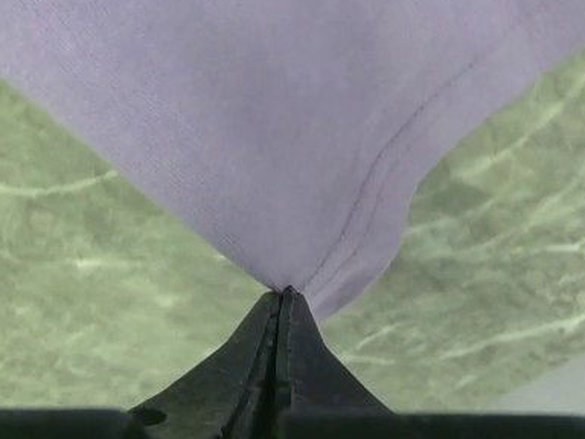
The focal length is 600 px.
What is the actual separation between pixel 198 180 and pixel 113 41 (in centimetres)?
4.6

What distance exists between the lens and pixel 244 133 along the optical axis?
6.46 inches

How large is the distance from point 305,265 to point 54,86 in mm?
87

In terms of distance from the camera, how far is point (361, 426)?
1.31 inches

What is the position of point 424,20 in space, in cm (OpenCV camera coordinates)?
(3.4, -5.1, 15.3)

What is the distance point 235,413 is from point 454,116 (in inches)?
5.06

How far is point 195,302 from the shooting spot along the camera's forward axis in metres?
0.21

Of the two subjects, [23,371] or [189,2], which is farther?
[23,371]

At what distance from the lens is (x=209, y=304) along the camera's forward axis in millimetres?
213

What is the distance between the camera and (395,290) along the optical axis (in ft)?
0.75

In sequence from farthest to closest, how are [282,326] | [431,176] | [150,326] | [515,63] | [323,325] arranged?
[323,325], [150,326], [431,176], [515,63], [282,326]

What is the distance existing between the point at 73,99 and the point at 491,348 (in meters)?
0.21

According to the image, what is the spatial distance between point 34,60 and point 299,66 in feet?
0.21

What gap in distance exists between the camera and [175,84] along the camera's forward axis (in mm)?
152

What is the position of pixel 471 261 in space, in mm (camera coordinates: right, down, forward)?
(68, 16, 227)

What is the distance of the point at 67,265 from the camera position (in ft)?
0.61

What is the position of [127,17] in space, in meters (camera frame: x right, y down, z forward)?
(-0.038, -0.046, 0.138)

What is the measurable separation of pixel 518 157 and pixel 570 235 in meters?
0.05

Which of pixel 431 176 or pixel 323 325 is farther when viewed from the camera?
pixel 323 325

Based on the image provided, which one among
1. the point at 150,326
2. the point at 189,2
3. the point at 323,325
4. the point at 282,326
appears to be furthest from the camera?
the point at 323,325

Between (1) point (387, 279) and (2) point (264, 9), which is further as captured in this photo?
(1) point (387, 279)

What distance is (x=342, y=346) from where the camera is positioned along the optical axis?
0.812ft

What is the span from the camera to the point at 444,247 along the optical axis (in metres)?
0.22
